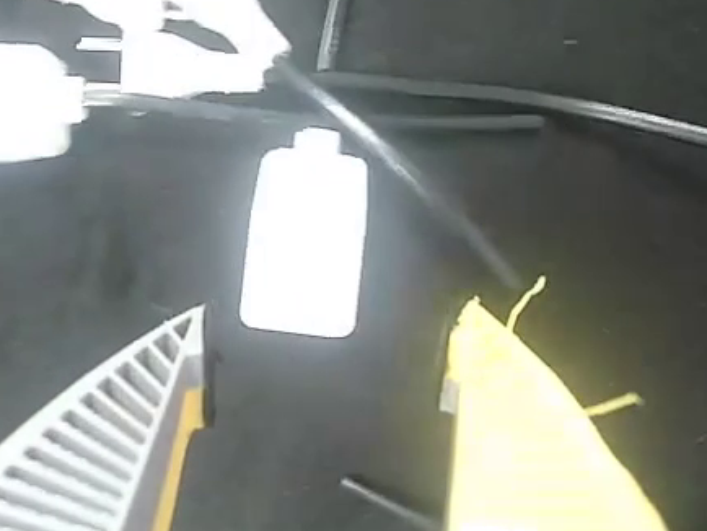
how far away is the spot at [352, 321] from the camera in this shot
=> Somewhere near 20 cm.
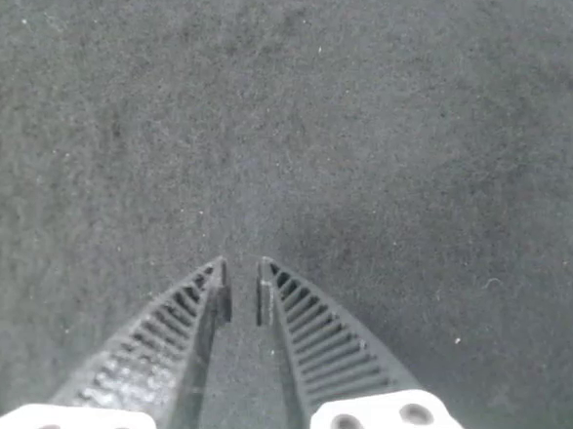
how far away is the spot at [80, 97] from the camera in this shot
=> Somewhere near 17 cm.
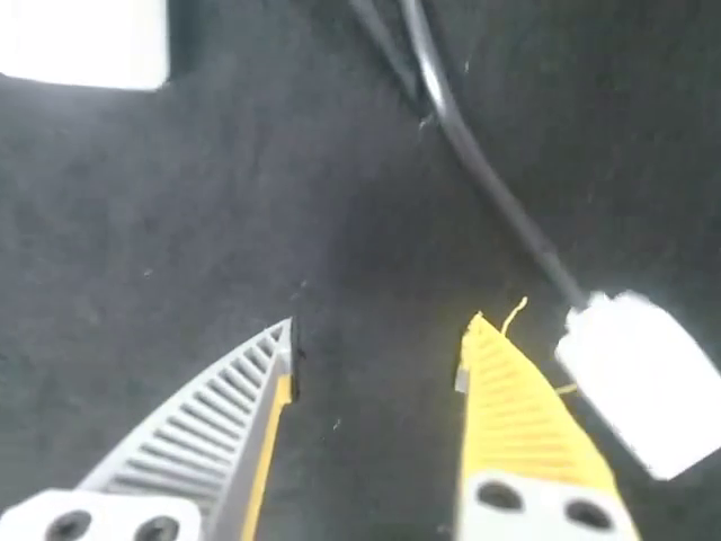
how far away is the spot at [109, 227] from the camera in this shot
=> Somewhere near 14 cm.
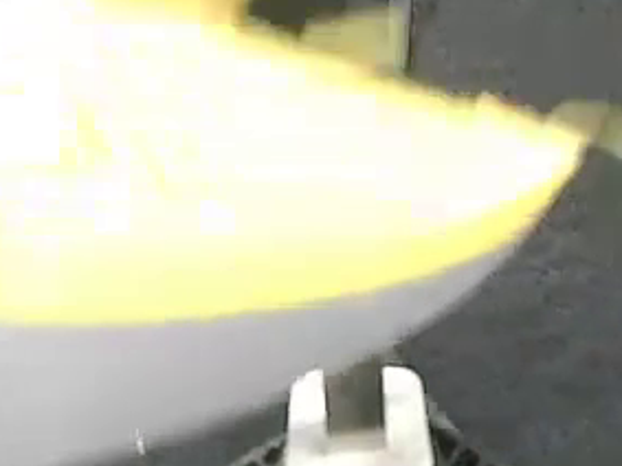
how far away is the spot at [524, 223] from the camera in this shot
=> Somewhere near 8 cm.
